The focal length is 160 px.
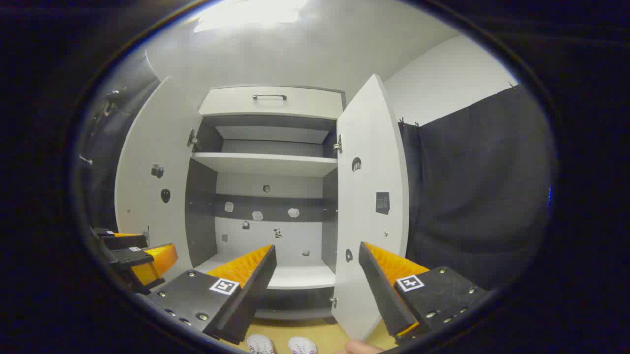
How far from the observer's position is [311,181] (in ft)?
2.413

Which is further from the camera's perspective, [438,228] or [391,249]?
[438,228]

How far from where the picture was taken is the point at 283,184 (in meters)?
0.707

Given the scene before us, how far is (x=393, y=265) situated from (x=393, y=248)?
0.128 metres

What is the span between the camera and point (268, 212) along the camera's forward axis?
66.8 cm

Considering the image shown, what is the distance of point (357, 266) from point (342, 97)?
626 mm

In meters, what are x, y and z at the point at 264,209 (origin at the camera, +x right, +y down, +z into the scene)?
(-0.232, 0.143, 0.665)

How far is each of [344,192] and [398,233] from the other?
22.4 cm

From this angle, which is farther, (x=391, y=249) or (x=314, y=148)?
(x=314, y=148)

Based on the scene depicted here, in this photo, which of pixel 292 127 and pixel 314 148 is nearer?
pixel 292 127

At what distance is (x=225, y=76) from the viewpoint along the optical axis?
1.330m

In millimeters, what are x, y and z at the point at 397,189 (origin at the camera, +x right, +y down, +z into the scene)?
(120, 14, 209)

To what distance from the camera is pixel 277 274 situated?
18.64 inches

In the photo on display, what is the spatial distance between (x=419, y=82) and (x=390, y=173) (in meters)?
1.753

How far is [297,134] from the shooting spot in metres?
0.648

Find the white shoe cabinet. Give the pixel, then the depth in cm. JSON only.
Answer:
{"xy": [266, 164], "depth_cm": 51.5}

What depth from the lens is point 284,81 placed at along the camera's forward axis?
1.673 meters

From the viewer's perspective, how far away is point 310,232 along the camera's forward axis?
684 millimetres
